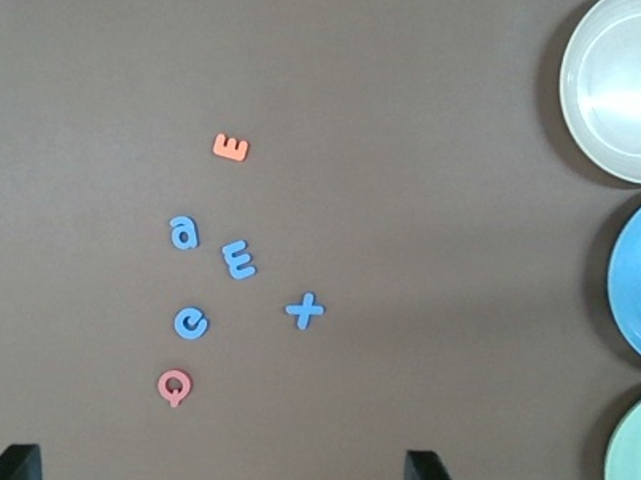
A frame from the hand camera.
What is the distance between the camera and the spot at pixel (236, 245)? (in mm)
619 mm.
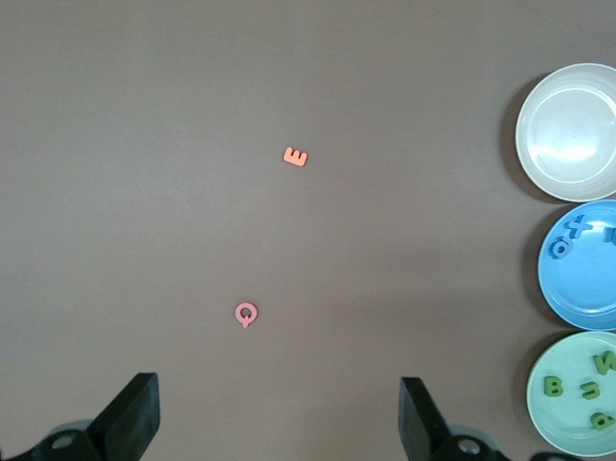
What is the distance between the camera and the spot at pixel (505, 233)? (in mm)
627 mm.
